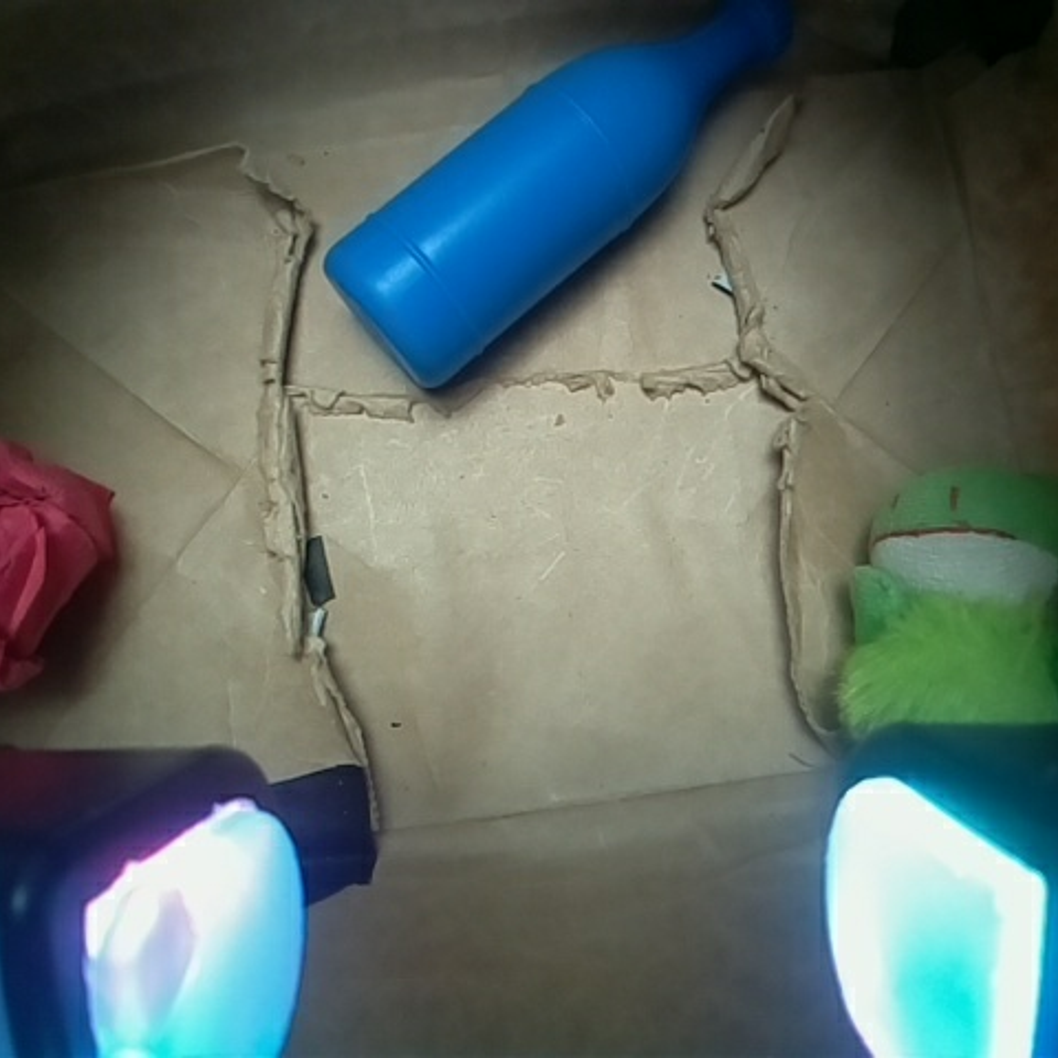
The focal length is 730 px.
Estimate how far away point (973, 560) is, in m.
0.125
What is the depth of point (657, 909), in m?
0.150
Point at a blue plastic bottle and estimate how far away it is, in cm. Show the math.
Location: (569, 164)
Opposite edges: (521, 98), (629, 225)
Span in pixels = √((629 - 521)² + (225 - 98)²) = 167 px
Physical span ≈ 3.3 cm
Depth = focal length · physical span / span in pixels = 730 · 3.3 / 167 = 14.4 cm
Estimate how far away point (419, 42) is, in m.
0.159
